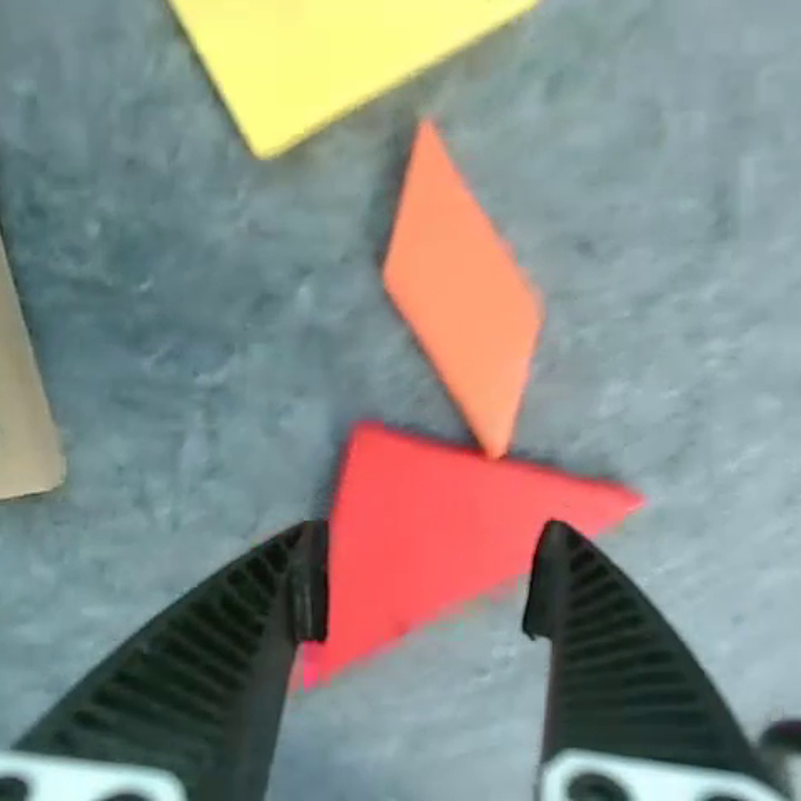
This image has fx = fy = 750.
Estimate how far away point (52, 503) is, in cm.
18.4
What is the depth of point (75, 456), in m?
0.181
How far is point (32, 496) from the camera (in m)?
0.184
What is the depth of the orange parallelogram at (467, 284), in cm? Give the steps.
Real size ≈ 2.7 cm
Opposite edges: (406, 322), (514, 256)
Apparent size = √((514 - 406)² + (322 - 256)²) = 127 px
Distance from the camera = focal length × real size / apparent size = 750 × 2.7 / 127 = 15.9 cm
